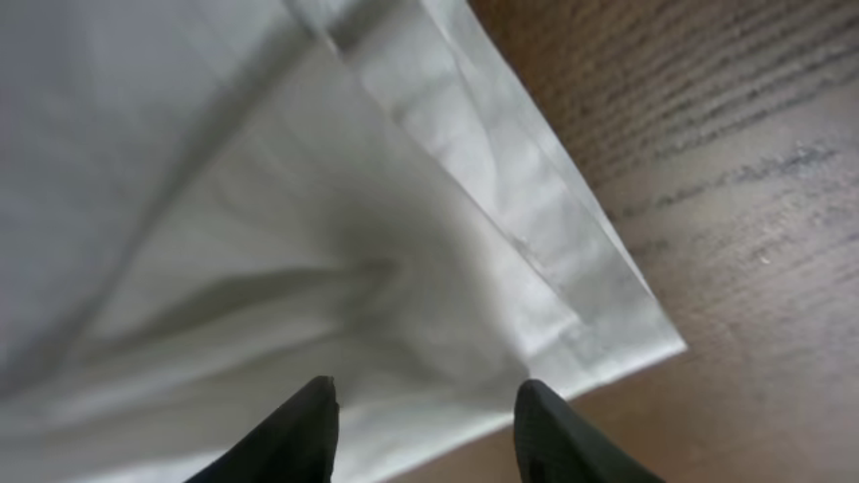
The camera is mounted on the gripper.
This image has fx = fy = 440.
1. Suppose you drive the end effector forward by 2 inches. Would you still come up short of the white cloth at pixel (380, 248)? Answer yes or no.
no
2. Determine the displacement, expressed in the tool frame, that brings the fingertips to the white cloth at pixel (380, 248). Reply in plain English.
Measured from the fingertips in the tool frame, the white cloth at pixel (380, 248) lies 10 millimeters to the left, 27 millimeters up and 20 millimeters forward.
